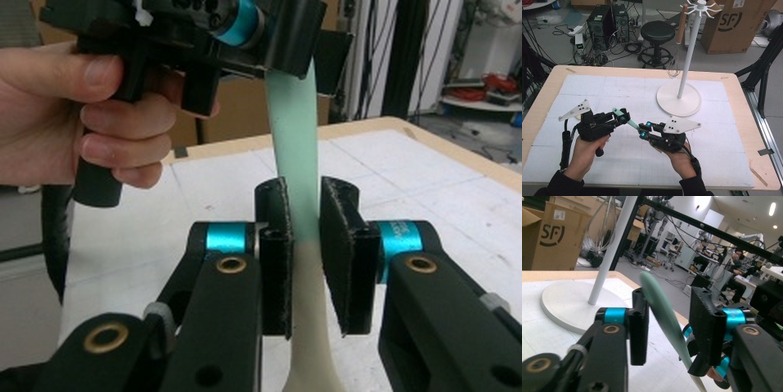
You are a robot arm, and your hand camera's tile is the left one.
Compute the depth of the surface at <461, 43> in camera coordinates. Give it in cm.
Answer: approx. 264.9 cm
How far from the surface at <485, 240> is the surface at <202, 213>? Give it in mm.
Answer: approx. 294 mm
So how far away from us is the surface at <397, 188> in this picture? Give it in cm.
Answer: approx. 44.0 cm
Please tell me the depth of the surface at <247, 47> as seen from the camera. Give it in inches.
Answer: approx. 4.7 in
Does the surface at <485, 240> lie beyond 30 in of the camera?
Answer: no
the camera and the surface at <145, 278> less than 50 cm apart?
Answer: yes
